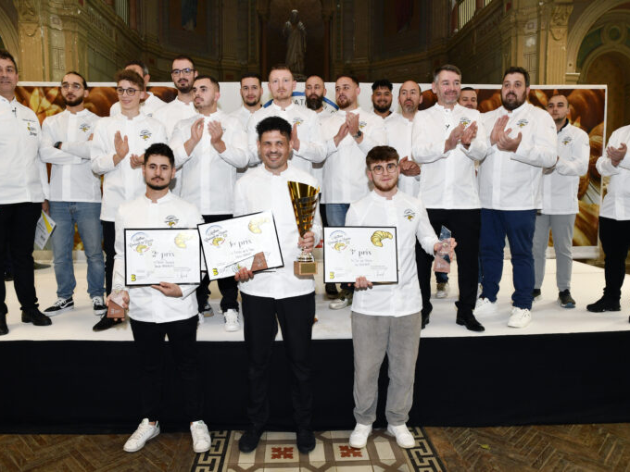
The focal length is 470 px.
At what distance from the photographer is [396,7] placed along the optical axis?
14906 millimetres

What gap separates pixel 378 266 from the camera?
2450 millimetres

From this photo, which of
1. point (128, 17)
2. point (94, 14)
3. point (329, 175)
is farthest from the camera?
point (128, 17)

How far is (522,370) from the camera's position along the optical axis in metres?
3.07

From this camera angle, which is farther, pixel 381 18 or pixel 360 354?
pixel 381 18

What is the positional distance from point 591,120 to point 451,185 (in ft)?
16.7

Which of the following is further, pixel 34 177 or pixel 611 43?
pixel 611 43

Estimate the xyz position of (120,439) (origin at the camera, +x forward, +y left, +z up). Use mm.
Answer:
(2850, 1182, -1239)

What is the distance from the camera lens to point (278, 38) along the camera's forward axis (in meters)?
17.4

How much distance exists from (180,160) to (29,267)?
4.65 feet

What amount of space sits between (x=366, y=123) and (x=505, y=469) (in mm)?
2821

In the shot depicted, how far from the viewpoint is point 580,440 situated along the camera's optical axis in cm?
285

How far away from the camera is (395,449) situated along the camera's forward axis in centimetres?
268

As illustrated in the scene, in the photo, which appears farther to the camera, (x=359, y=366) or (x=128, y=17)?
(x=128, y=17)

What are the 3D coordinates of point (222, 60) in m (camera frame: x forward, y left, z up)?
(15.50, 3.05, 5.81)

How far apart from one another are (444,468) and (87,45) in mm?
10206

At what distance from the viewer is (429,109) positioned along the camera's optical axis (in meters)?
3.39

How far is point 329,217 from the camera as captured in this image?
13.9 feet

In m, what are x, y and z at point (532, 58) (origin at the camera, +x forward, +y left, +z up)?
(9.12, -4.22, 3.45)

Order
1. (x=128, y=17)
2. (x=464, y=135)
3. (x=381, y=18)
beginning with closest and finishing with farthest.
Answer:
(x=464, y=135) < (x=128, y=17) < (x=381, y=18)

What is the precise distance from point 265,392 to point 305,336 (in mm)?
394

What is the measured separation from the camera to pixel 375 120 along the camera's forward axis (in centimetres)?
413

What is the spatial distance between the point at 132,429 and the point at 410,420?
5.75 feet
